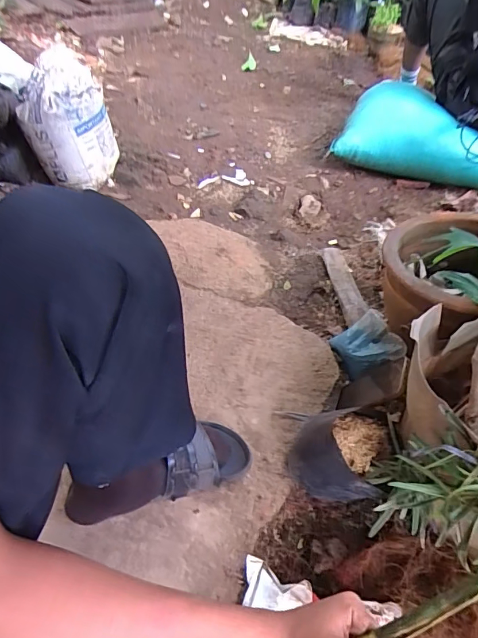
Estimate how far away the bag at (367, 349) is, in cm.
87.8
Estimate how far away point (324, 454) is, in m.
0.609
